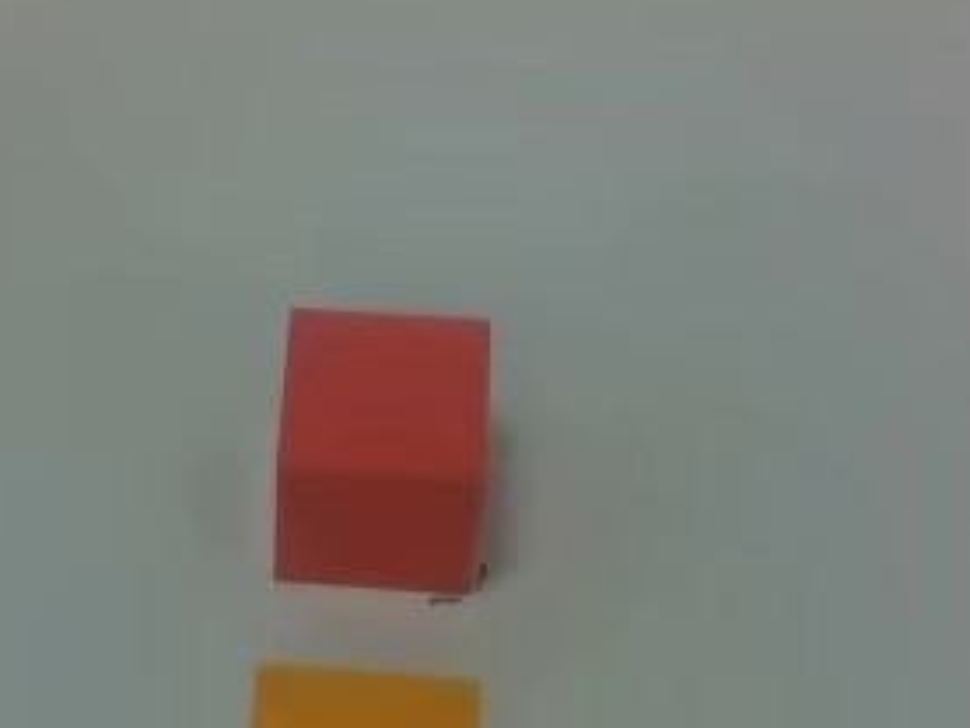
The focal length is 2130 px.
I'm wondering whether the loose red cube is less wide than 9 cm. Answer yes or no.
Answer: Yes
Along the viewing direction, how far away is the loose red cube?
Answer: 41.1 cm
